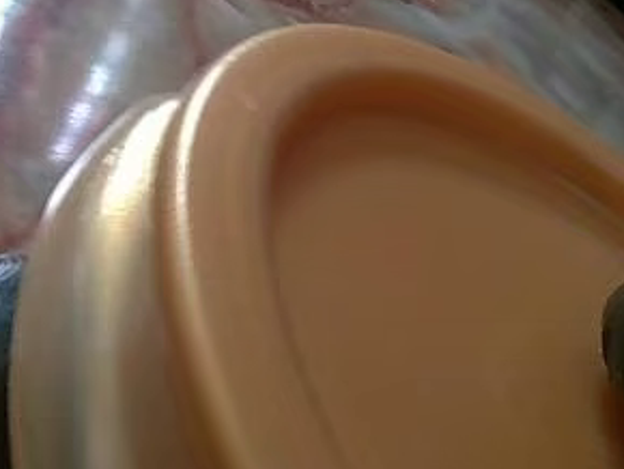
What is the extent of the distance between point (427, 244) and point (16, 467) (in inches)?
2.41

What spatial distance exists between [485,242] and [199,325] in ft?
0.220

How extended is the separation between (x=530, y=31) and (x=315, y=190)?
358 millimetres

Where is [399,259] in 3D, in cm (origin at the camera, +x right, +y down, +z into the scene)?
(1.1, 0.3, 10.8)

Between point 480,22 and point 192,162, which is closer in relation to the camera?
point 192,162

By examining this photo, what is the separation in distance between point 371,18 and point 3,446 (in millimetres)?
262

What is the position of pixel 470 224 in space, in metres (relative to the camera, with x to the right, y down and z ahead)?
(0.022, -0.001, 0.122)

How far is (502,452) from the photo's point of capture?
0.309 ft

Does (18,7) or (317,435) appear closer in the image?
(317,435)

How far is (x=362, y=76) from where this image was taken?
0.376 feet

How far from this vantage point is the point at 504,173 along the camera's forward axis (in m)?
0.133

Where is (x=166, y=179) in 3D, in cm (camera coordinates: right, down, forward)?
(-1.2, -0.5, 7.4)

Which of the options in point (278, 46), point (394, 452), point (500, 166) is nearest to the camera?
point (394, 452)

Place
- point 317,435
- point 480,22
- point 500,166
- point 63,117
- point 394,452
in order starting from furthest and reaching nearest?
point 480,22, point 63,117, point 500,166, point 394,452, point 317,435

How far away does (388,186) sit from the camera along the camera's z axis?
0.116m

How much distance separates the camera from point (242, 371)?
6.1cm

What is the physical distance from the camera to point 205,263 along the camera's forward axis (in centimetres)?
6.7

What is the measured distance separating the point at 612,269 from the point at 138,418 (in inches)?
3.55

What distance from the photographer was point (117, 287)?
0.068m

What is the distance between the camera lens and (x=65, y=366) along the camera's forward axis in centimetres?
6.8

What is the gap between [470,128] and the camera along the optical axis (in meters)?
0.130

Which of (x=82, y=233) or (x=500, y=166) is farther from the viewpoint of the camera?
(x=500, y=166)

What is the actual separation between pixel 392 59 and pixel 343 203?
0.086 ft
